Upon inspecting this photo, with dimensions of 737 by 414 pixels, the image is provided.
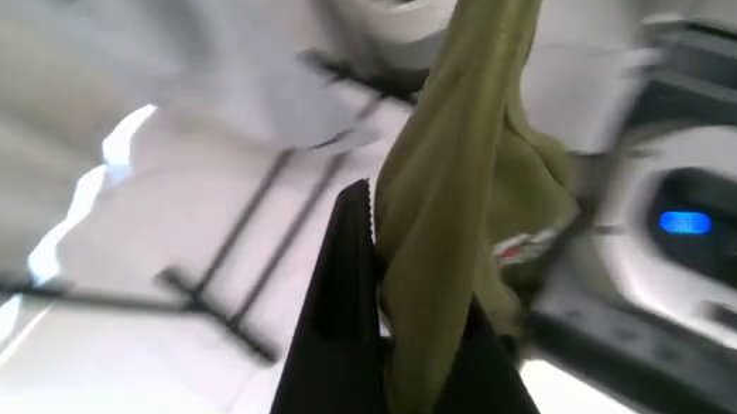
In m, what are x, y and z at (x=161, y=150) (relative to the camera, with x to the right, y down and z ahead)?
(-0.629, -0.171, 1.349)

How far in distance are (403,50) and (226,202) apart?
2.094 ft

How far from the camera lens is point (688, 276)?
311 millimetres

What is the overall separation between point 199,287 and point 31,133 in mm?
600

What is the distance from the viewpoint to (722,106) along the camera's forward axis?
34.2 cm

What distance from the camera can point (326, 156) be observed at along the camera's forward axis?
1205mm

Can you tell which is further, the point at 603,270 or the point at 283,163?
the point at 283,163

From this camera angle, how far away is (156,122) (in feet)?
4.530

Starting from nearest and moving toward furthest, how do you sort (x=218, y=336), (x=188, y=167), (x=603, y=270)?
(x=603, y=270) → (x=218, y=336) → (x=188, y=167)

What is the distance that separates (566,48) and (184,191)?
1.075 m

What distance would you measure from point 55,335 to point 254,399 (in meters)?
0.662

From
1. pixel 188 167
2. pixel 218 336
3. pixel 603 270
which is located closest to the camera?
pixel 603 270

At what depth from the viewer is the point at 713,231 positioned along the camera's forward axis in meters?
0.328

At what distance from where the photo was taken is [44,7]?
57.1cm

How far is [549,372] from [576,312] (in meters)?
0.054

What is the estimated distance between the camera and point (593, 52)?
3.649ft

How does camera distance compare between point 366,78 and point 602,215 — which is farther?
point 366,78

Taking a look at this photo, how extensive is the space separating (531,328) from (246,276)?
948 mm

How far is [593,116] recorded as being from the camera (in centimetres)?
106.9

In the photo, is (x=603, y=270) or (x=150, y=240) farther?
(x=150, y=240)

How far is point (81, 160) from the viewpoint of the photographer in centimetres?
129.1

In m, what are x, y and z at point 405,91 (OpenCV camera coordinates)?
(0.094, -0.295, 1.178)

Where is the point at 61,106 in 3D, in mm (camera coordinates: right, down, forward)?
(-839, -275, 1186)
